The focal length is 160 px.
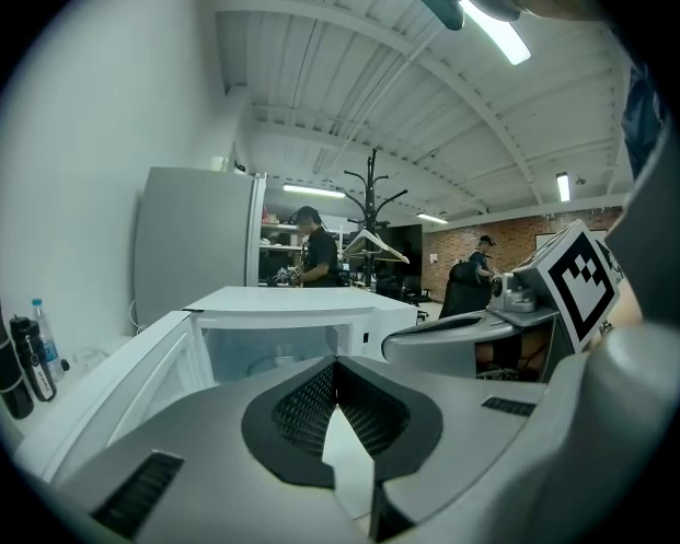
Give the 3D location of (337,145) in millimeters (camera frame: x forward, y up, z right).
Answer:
(2003, 1791, -28)

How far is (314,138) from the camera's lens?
1.873 metres

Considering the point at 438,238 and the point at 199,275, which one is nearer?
the point at 199,275

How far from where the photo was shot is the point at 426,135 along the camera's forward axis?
176.6 centimetres

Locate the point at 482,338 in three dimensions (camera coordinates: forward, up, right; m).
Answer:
(0.082, -0.042, 0.090)

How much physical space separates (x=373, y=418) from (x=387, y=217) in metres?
4.500

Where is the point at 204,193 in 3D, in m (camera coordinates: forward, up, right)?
(0.534, 0.329, -0.561)

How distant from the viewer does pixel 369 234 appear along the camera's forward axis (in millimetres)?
780

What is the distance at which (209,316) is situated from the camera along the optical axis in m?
0.225

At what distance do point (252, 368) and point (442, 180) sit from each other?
408.7 cm

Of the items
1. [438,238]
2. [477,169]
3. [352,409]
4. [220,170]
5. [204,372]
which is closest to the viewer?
[352,409]

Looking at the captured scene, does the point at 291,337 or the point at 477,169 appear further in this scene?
the point at 477,169

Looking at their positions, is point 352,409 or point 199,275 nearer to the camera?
point 352,409

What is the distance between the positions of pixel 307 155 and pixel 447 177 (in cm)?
275.5

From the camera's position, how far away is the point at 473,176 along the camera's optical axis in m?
2.487

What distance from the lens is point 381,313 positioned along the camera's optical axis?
12.44 inches

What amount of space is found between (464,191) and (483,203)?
1139mm

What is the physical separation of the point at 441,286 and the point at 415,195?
3.034 meters

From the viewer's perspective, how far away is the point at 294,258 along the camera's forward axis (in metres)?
3.622

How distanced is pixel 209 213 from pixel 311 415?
2.546 ft

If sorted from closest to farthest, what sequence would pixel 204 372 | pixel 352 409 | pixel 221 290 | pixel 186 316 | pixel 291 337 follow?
pixel 352 409 → pixel 186 316 → pixel 204 372 → pixel 221 290 → pixel 291 337

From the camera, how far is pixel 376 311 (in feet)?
1.060

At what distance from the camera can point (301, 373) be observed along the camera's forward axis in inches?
3.13
